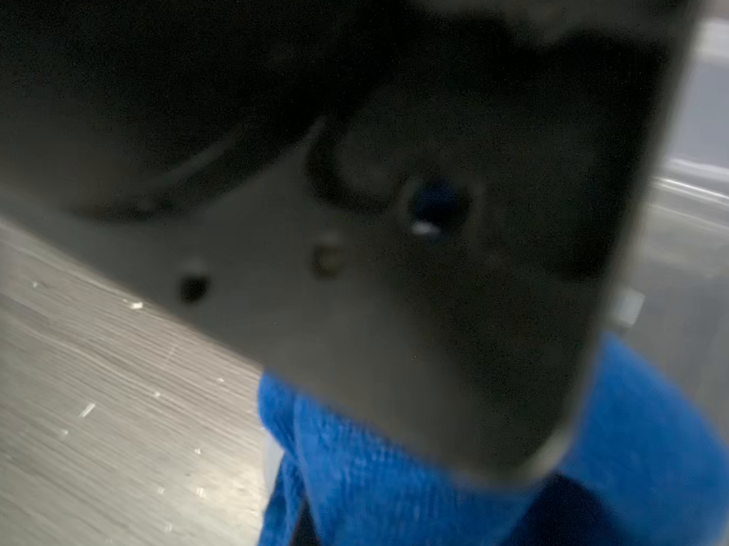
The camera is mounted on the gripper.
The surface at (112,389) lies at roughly 203 mm from the camera.
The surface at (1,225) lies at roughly 237 mm from the camera.
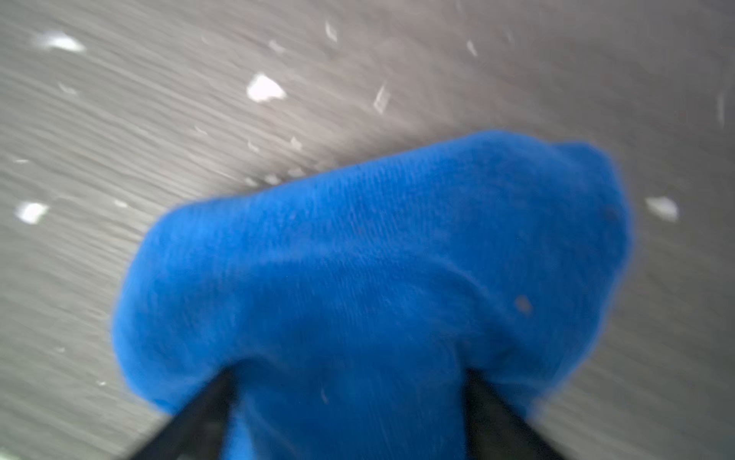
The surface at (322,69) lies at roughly 82 mm from the camera.
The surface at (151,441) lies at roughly 57 mm from the camera.
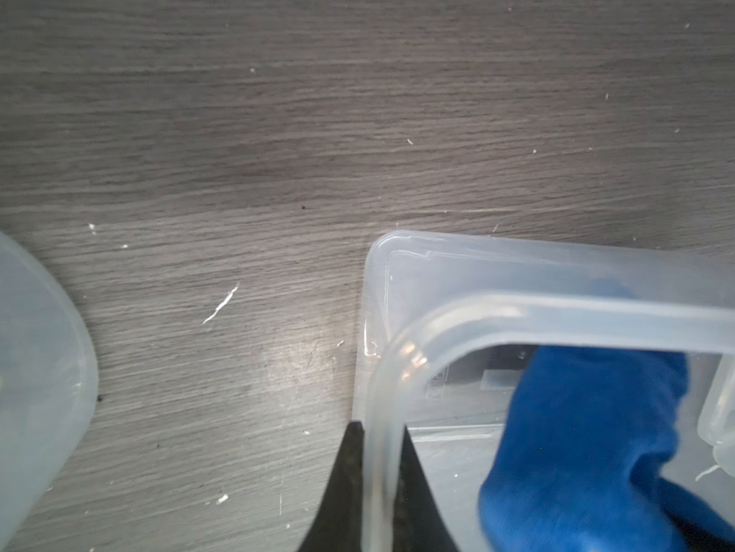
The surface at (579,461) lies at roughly 114 mm from the camera.
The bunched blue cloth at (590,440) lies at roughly 117 mm from the camera.
